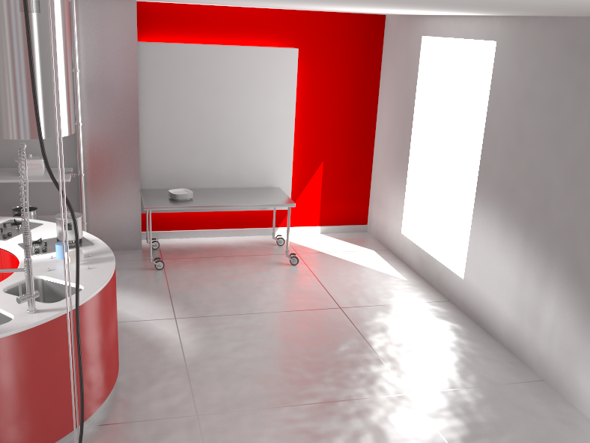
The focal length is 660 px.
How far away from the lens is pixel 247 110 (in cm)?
726

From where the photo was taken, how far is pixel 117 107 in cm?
683

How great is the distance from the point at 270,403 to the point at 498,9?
2.89 metres

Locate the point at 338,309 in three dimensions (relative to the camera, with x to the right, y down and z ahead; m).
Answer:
(0.39, 0.80, 6.06)

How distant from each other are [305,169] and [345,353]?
319 cm

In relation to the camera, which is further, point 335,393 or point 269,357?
point 269,357

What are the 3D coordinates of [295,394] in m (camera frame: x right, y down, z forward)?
(0.00, 1.21, 4.61)

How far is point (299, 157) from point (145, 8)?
236 cm

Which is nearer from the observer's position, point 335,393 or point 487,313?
point 335,393

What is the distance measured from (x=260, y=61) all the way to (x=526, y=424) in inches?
178

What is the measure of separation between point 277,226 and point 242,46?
217cm

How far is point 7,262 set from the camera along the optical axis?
4.65 metres

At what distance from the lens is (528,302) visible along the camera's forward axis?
516cm

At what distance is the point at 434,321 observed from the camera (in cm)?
590

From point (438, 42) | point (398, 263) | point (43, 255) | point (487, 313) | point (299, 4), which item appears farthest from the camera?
point (398, 263)

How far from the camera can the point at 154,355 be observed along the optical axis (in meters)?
5.04

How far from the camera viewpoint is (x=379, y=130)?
792 centimetres

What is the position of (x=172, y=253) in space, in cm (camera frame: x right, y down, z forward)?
(-134, 35, 725)

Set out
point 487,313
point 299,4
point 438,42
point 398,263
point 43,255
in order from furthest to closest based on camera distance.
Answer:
point 398,263, point 438,42, point 487,313, point 299,4, point 43,255

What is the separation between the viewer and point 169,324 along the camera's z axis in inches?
219

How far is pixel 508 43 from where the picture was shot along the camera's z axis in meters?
5.35

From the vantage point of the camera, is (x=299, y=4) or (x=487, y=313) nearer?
(x=299, y=4)

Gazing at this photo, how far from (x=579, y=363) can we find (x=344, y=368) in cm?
165
